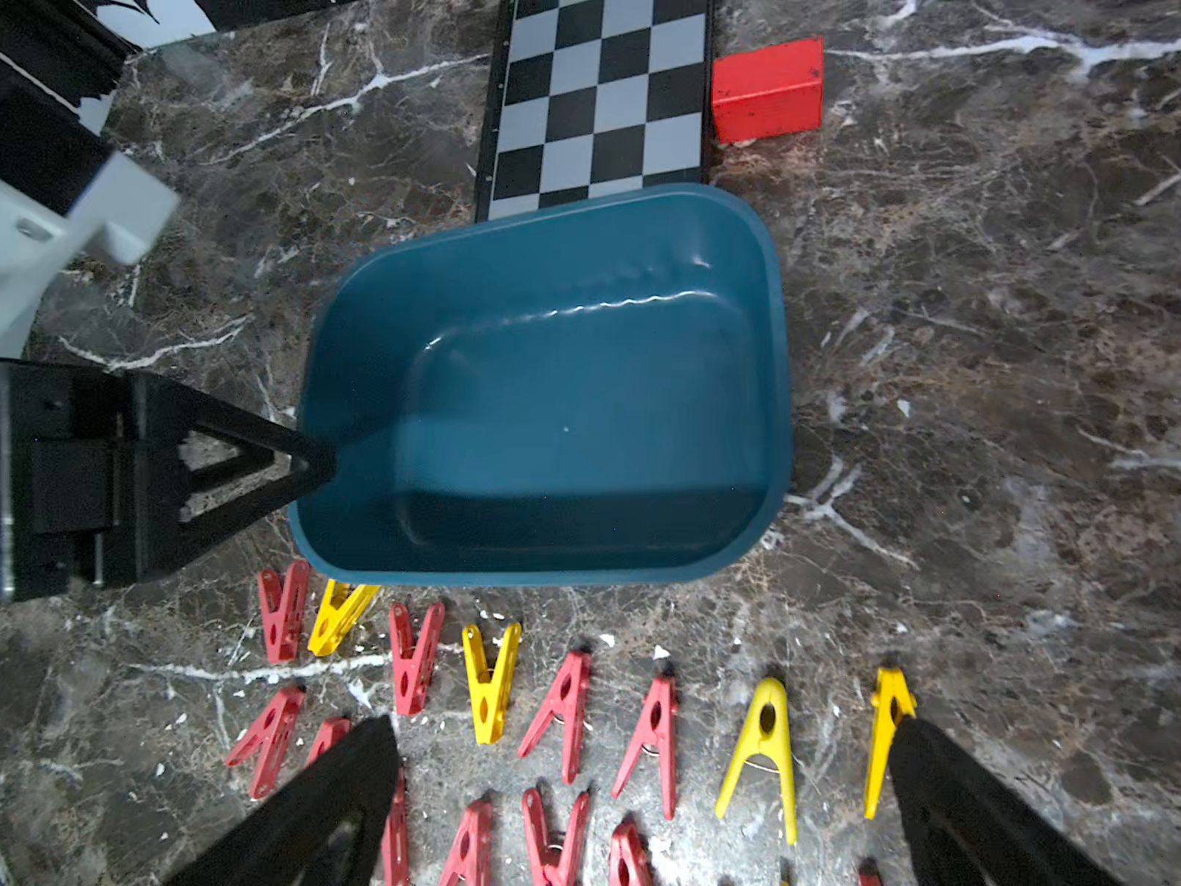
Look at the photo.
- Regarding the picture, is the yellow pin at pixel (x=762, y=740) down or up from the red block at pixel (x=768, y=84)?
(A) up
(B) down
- (B)
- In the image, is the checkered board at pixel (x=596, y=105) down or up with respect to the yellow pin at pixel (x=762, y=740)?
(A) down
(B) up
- (B)
